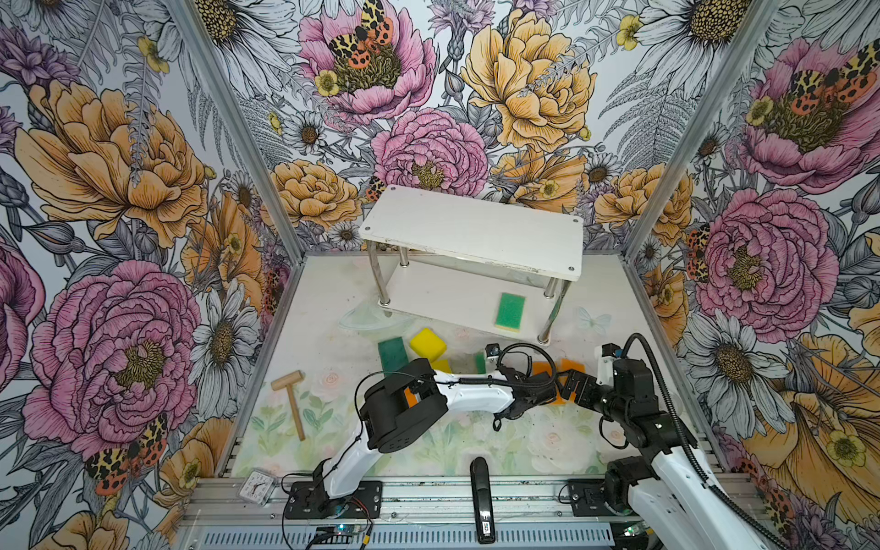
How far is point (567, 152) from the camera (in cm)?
100.4
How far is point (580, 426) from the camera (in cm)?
86.0
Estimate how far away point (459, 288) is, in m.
1.077
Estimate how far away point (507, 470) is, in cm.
79.3
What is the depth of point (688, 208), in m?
0.989
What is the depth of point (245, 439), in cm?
84.2
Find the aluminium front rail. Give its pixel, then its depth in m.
(320, 515), 0.663 m
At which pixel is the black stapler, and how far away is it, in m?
(479, 468), 0.764 m
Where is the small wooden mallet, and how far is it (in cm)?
(279, 382), 91.4 cm
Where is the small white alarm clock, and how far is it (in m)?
(258, 486), 0.754 m
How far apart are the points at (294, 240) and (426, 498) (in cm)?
91.5
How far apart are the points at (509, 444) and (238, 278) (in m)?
0.819
